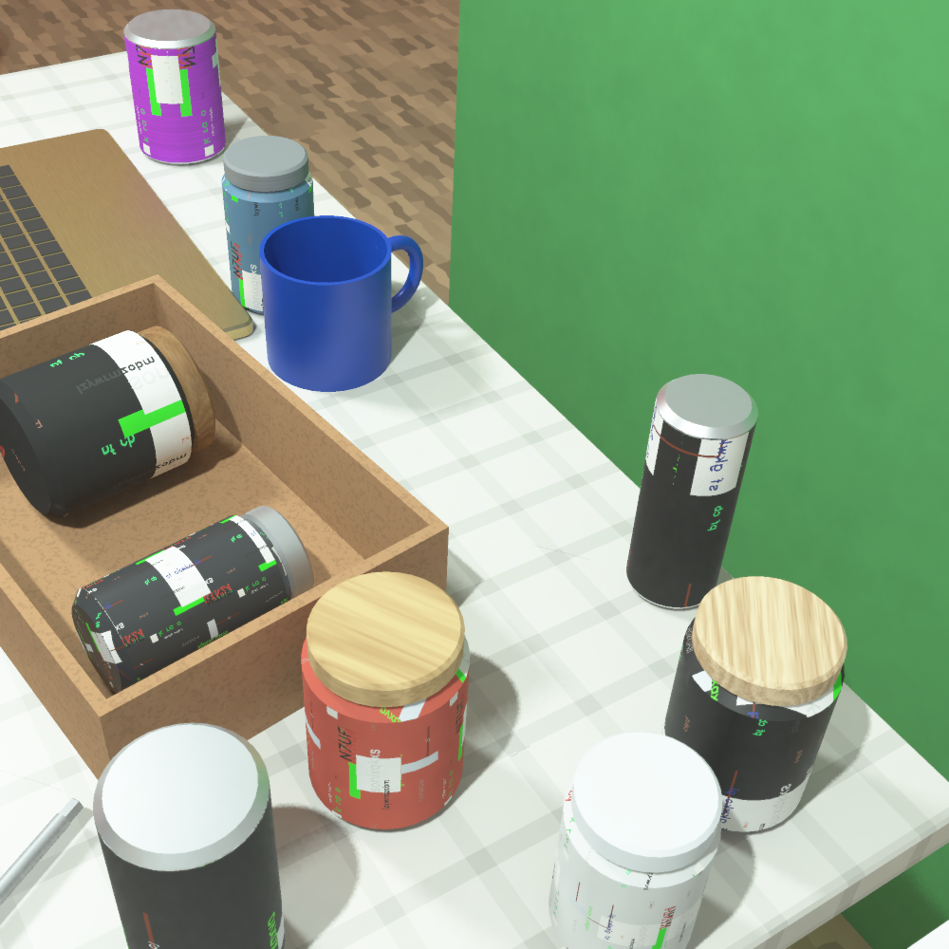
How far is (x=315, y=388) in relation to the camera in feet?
2.843

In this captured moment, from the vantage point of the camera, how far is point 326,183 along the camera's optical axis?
257.1cm

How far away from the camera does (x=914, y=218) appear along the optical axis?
3.277ft

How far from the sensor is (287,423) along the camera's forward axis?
0.753 metres

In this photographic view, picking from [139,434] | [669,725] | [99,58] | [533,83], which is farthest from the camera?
[533,83]

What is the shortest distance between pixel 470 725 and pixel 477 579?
0.105 m

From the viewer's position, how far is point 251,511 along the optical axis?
27.22 inches

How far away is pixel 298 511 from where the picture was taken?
2.539 ft

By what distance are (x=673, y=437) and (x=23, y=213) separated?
60.2 centimetres

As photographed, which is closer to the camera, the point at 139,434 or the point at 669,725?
the point at 669,725

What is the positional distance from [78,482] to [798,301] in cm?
68.4

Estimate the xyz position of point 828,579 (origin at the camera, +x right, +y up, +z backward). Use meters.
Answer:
(0.342, -0.101, -1.234)

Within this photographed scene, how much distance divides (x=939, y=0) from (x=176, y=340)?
1.951ft

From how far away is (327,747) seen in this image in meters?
0.580

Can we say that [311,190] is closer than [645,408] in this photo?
Yes

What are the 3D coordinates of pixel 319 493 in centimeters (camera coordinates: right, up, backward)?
(-9.2, -1.1, -75.7)

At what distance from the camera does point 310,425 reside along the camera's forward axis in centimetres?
72.9
